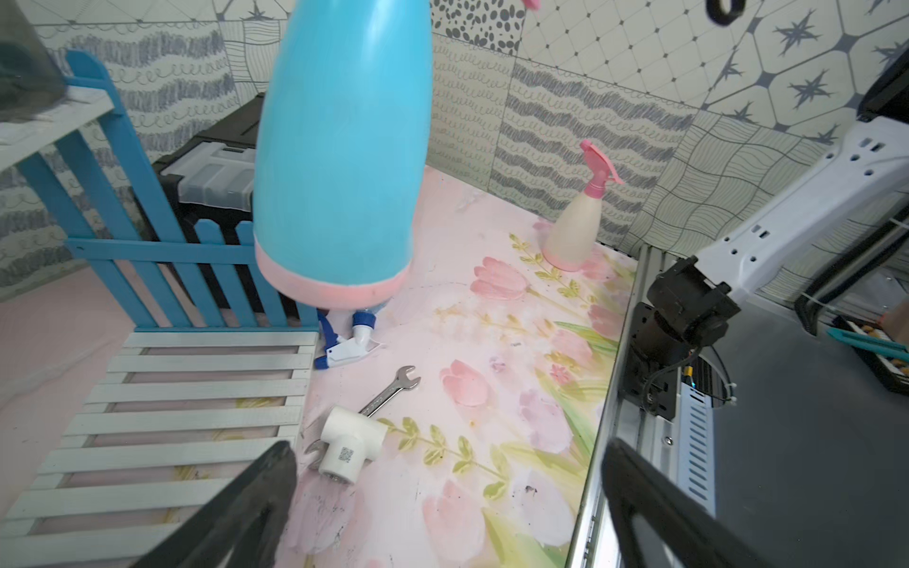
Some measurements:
Q1. How far is the blue-white trigger from my fingertips? A rough figure will do.
A1. about 343 mm

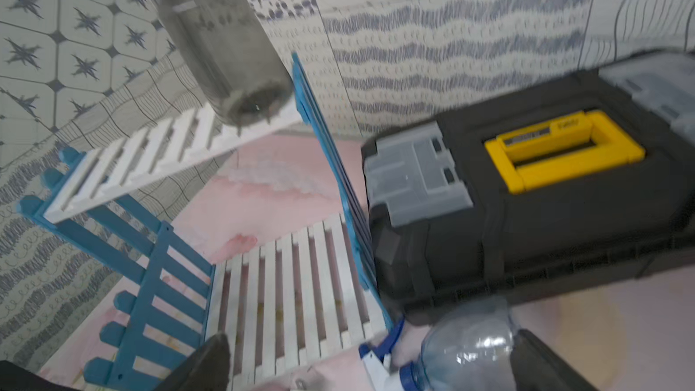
Q2. How far is the smoky grey bottle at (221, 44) from my fingertips? A rough figure will do.
A2. about 253 mm

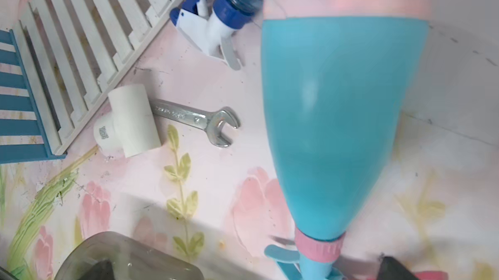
Q3. How far is the steel wrench at (197, 123) from my fingertips? A rough figure will do.
A3. about 173 mm

